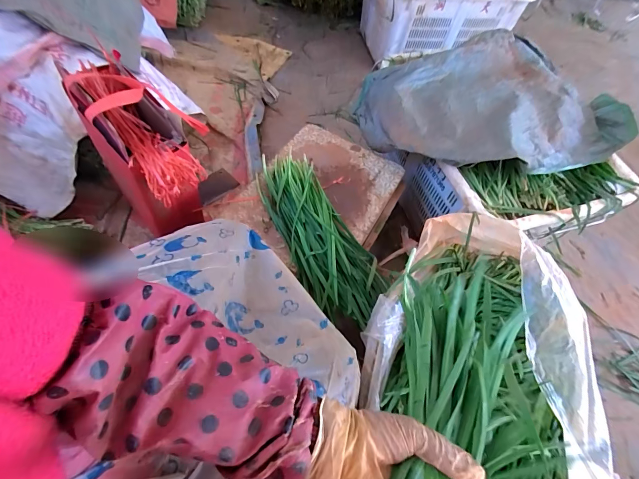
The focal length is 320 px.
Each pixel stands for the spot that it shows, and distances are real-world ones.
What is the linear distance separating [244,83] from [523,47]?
1.008 meters

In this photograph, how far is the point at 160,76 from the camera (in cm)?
104.5

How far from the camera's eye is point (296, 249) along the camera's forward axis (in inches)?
27.15

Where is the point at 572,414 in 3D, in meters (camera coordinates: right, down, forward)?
(0.379, 0.262, 0.487)

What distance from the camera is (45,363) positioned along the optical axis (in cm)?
19.9

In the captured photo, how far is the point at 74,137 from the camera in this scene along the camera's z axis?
802 mm

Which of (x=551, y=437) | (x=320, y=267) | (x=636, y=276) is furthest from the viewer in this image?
(x=636, y=276)

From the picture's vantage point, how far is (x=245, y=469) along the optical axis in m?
0.237

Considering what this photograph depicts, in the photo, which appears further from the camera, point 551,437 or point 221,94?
point 221,94

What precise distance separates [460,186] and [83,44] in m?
1.039

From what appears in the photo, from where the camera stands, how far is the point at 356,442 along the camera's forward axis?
0.254m

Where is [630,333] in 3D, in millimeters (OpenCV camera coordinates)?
(912, 276, 954)

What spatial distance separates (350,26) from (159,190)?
1.527m

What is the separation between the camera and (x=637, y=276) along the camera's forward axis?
1042 millimetres

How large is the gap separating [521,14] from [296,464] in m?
1.775

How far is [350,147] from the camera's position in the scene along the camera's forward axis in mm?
884

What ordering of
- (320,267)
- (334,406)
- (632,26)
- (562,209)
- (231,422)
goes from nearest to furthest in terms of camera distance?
(231,422), (334,406), (320,267), (562,209), (632,26)

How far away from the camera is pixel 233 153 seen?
46.89 inches

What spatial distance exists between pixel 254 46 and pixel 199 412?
1.666 meters

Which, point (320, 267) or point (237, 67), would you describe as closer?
point (320, 267)

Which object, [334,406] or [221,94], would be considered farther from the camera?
[221,94]

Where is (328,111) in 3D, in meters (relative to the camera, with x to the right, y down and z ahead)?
(0.040, -0.553, 1.401)

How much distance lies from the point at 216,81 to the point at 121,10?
0.446m
